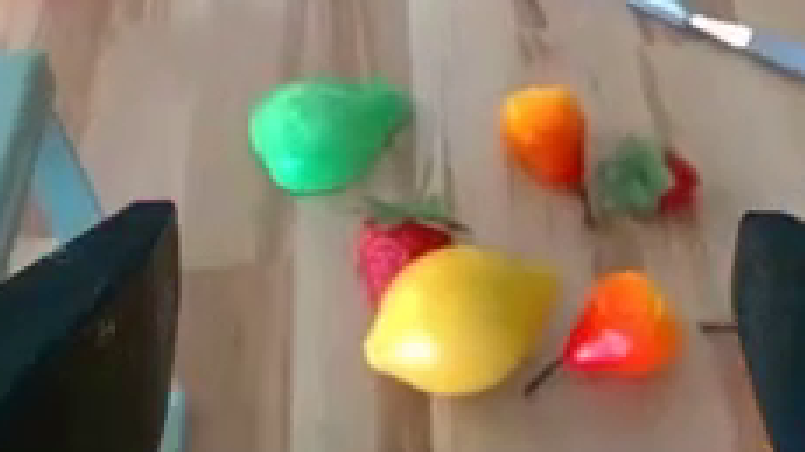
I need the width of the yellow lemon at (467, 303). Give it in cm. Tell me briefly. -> 4.6 centimetres, roughly.
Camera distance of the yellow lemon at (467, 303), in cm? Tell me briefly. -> Approximately 33.1 centimetres.
